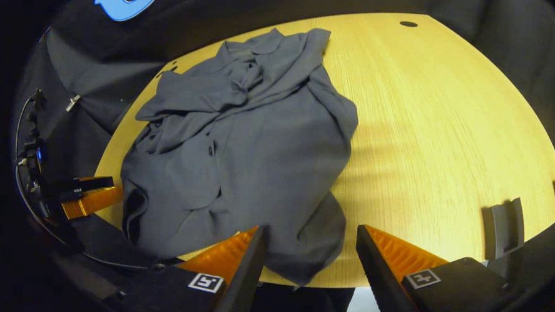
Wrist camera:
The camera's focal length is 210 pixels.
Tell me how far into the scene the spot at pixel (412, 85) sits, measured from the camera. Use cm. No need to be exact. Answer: 25 centimeters
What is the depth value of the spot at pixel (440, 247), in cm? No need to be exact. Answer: 13 centimeters
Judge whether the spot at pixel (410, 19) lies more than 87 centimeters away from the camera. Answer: no
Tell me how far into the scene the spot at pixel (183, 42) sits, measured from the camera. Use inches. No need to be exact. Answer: 24 inches
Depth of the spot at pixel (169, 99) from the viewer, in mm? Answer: 328 millimeters
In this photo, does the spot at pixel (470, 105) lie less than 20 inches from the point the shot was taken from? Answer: yes
